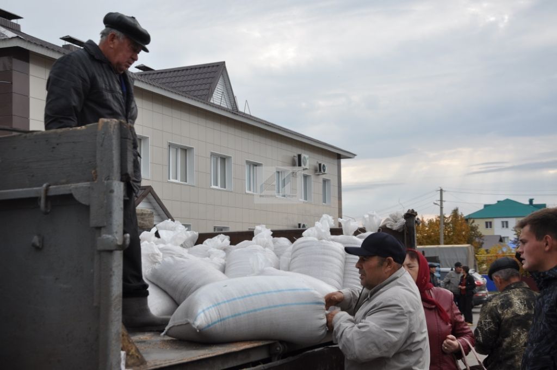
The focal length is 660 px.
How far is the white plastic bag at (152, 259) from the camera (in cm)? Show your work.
Opposite edges: (146, 241), (148, 274)
Real span ~ 22.6 cm
Span in the image = sqrt((148 - 146)**2 + (274 - 241)**2) = 33 px
Depth = focal length * real span / span in the image = 660 * 22.6 / 33 = 452.0 cm
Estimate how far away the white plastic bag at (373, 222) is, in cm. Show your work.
Opposite edges: (370, 212), (370, 233)
Real span ~ 17.4 cm
Span in the image = 233 - 212 = 21 px
Depth = focal length * real span / span in the image = 660 * 17.4 / 21 = 546.9 cm
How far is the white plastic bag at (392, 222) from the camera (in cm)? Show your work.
Opposite edges: (381, 222), (405, 222)
Real span ~ 19.7 cm
Span in the image = 405 - 381 = 24 px
Depth = focal length * real span / span in the image = 660 * 19.7 / 24 = 541.8 cm
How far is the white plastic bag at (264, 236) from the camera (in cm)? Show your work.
Opposite edges: (264, 224), (264, 248)
Real span ~ 19.1 cm
Span in the image = 248 - 224 = 24 px
Depth = focal length * real span / span in the image = 660 * 19.1 / 24 = 525.3 cm
